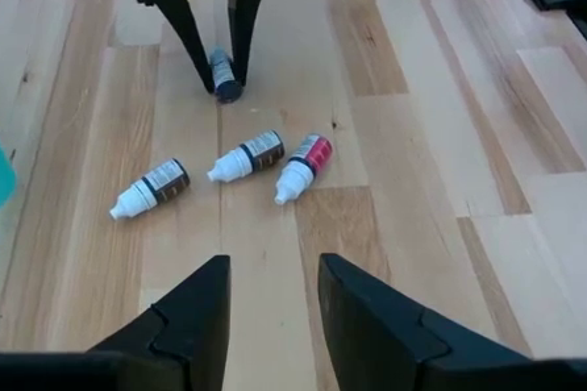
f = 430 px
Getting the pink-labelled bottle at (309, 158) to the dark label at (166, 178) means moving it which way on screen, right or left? Left.
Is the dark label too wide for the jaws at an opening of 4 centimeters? No.
